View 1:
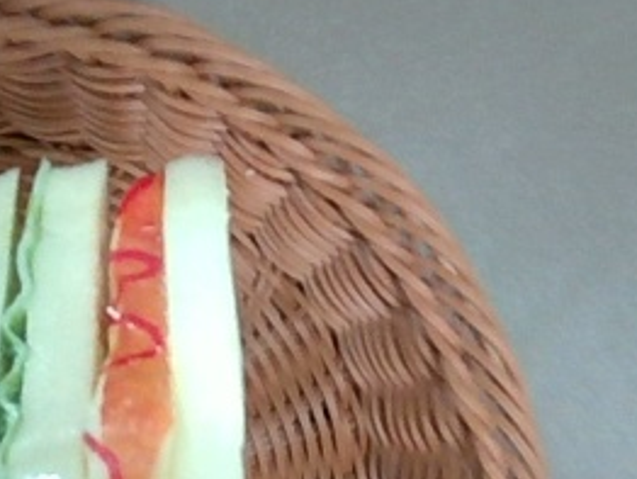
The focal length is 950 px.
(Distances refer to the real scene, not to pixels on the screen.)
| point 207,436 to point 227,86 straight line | 11cm |
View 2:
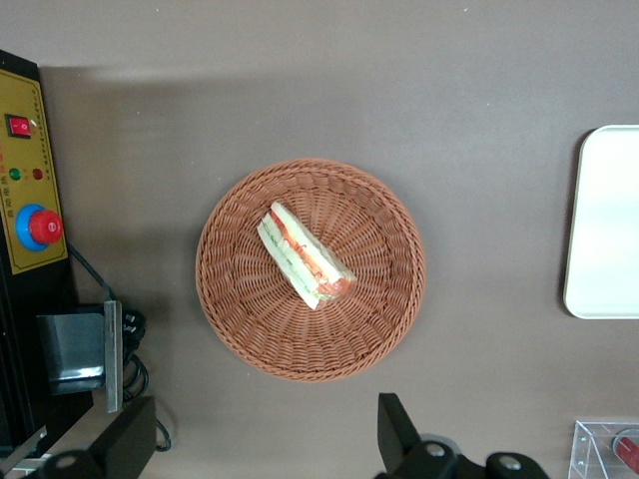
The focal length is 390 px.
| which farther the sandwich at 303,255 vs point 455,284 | point 455,284 |
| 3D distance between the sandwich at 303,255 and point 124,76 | 34cm |
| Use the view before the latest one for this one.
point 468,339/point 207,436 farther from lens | point 468,339 |
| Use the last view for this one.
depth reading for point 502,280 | 55cm |
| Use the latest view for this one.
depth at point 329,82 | 50cm |
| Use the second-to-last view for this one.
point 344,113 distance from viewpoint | 27cm |
